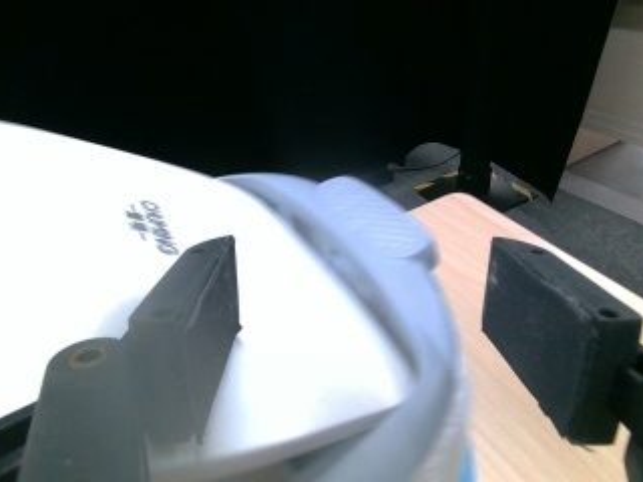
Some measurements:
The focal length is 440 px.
Give the pixel coordinates of the pale blue hinge hump.
Answer: (x=370, y=227)
Distance of the spot at (x=537, y=424) from the lens?
Answer: about 35.8 centimeters
